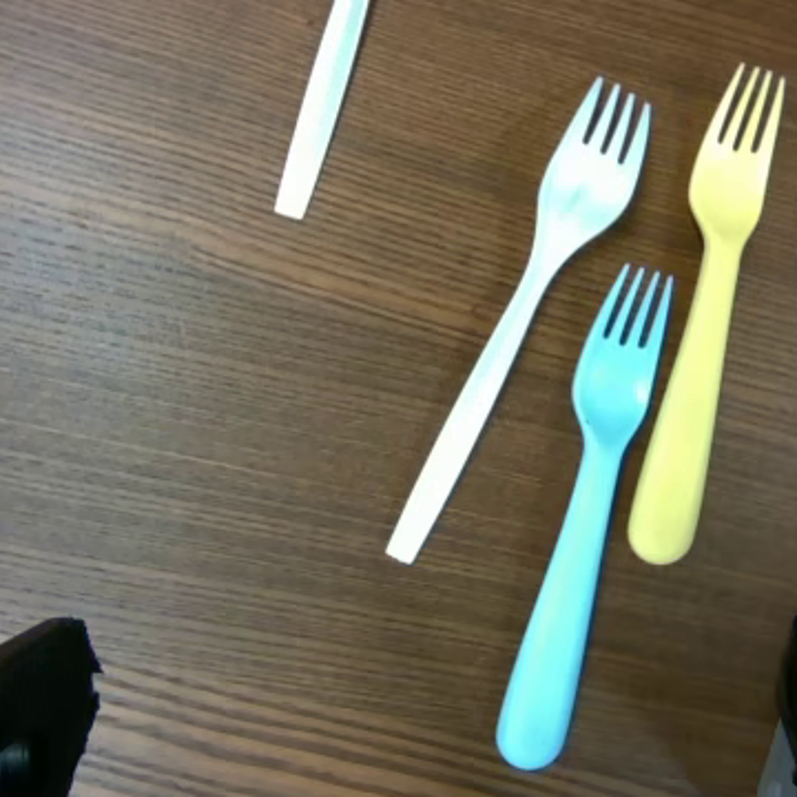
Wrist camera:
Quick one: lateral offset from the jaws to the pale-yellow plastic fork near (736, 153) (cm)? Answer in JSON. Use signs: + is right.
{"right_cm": 9.7}

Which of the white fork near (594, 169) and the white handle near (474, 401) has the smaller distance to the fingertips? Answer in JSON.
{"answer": "white handle"}

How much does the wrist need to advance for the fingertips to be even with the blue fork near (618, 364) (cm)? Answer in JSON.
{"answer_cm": 13.9}

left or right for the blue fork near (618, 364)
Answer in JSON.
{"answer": "right"}

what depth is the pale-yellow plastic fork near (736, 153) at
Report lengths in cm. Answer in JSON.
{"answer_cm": 23.3}

